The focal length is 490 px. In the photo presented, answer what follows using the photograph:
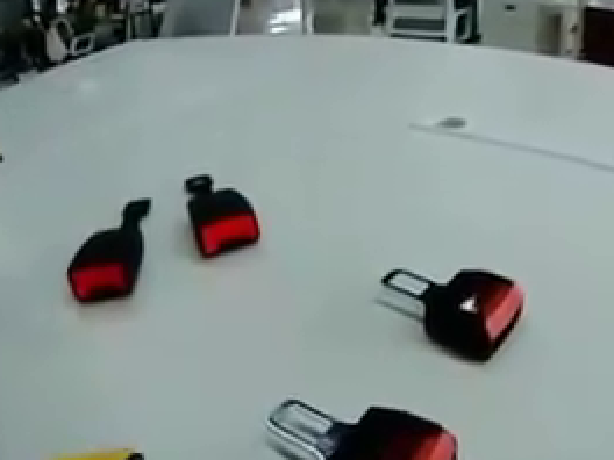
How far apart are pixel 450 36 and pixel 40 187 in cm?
297.9

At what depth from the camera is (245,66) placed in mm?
1017

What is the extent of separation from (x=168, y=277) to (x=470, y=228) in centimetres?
23.9

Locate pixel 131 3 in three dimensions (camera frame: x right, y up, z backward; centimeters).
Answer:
(-233.2, 286.1, -553.2)

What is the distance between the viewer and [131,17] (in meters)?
5.408

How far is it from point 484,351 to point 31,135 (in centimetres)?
85.4

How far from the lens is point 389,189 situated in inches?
17.63

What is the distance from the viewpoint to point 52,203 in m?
0.515

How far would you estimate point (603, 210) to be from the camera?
0.383 meters

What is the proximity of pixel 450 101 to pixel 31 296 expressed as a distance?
59.3 cm

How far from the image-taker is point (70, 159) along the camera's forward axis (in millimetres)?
639

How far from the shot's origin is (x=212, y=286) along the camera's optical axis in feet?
1.141

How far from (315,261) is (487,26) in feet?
11.024

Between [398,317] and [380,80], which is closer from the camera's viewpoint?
[398,317]

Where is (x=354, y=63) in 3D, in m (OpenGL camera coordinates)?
(0.089, 0.335, -0.945)

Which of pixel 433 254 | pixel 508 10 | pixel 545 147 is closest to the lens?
pixel 433 254

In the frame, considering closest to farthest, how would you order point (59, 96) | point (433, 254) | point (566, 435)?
1. point (566, 435)
2. point (433, 254)
3. point (59, 96)

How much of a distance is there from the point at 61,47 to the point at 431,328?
242.63 inches

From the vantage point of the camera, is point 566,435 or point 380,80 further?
point 380,80

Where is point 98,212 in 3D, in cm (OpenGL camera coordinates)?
(-21.5, 1.9, -47.4)

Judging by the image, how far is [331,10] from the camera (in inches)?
224.45

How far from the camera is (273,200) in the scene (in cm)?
45.1

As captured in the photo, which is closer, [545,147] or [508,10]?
[545,147]
